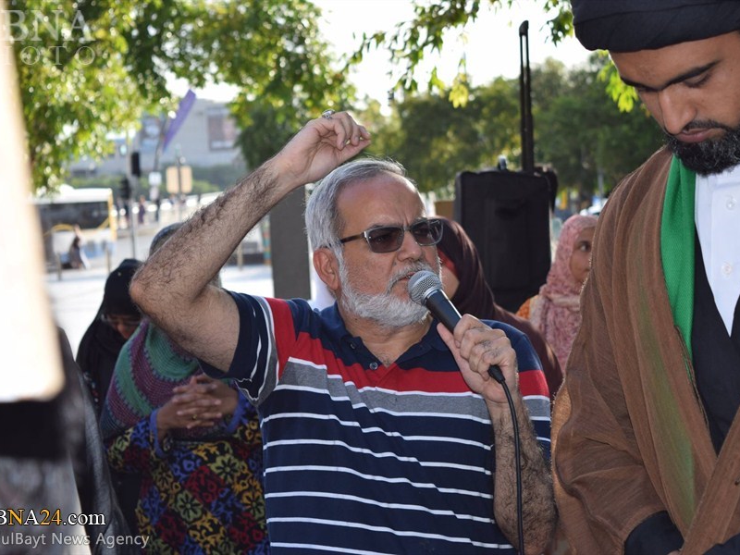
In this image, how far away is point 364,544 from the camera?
8.58ft

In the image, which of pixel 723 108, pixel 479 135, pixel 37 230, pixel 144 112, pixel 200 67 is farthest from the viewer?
pixel 479 135

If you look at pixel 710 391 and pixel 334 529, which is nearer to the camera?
pixel 710 391

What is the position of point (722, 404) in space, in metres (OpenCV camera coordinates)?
(0.69, 0.25, 2.08)

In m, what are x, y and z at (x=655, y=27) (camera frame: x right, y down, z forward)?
(0.53, -0.47, 2.01)

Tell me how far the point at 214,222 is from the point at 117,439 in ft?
4.61

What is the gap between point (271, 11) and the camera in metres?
14.4

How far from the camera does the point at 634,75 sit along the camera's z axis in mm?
2102

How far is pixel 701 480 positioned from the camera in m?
2.05

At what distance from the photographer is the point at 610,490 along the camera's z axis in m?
2.26

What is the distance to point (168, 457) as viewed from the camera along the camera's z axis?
12.2 ft

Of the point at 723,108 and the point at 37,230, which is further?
the point at 37,230

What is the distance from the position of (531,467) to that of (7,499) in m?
1.21

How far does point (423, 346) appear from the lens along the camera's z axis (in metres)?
2.83

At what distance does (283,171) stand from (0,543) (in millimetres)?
1122

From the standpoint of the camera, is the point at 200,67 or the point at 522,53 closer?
the point at 522,53

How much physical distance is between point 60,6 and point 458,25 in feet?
20.4

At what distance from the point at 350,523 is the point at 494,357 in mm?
594

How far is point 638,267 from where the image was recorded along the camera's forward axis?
2.22 meters

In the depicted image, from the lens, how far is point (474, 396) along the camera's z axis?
273 cm

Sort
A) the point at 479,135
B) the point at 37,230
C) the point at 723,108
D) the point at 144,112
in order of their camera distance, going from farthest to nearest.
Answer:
the point at 479,135, the point at 144,112, the point at 37,230, the point at 723,108

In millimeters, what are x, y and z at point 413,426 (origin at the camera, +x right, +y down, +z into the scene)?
(110, 375, 2699)

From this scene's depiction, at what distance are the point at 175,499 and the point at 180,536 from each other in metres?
0.13
